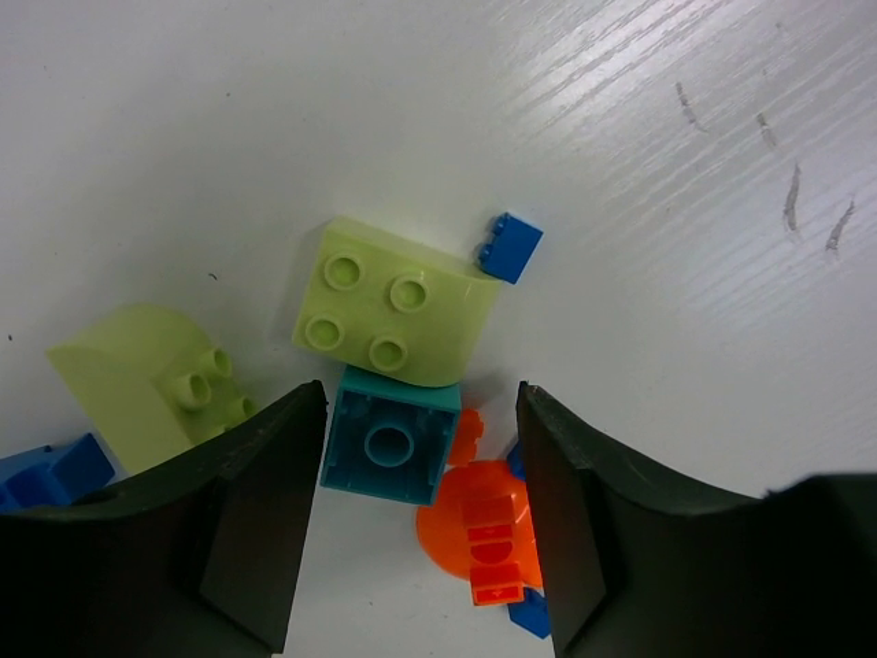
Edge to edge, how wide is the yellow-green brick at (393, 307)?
Approximately 4.5 cm.
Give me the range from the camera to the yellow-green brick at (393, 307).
The camera is 13.0 cm from the yellow-green brick at (393, 307).
